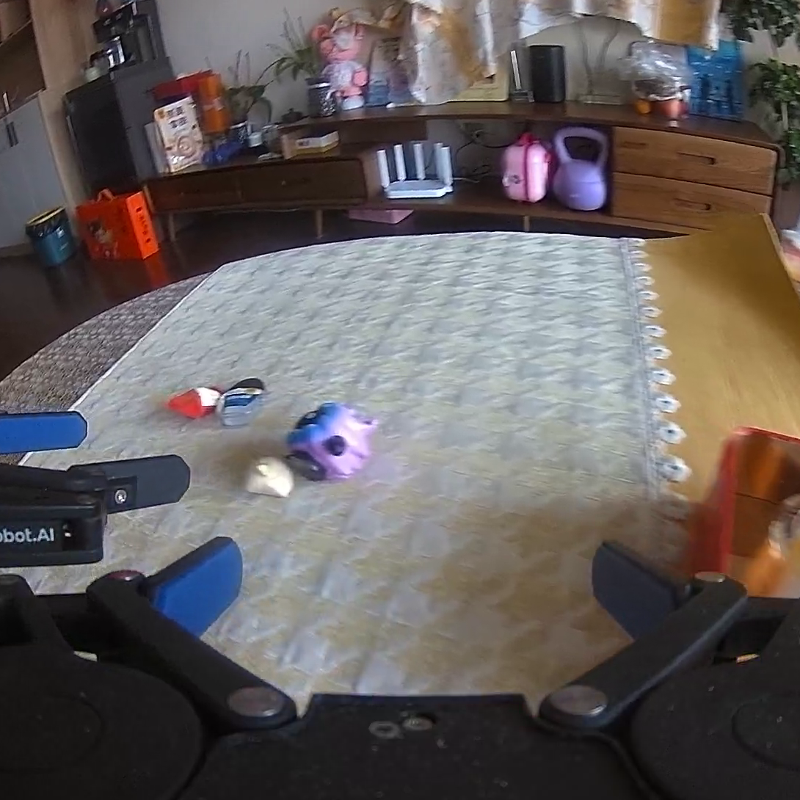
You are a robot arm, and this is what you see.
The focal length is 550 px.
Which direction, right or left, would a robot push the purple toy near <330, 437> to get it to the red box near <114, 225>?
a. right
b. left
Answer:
b
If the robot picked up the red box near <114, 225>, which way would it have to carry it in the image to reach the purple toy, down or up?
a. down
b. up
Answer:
a
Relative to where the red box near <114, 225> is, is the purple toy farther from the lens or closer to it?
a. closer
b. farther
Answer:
a
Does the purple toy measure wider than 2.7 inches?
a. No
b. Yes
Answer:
a
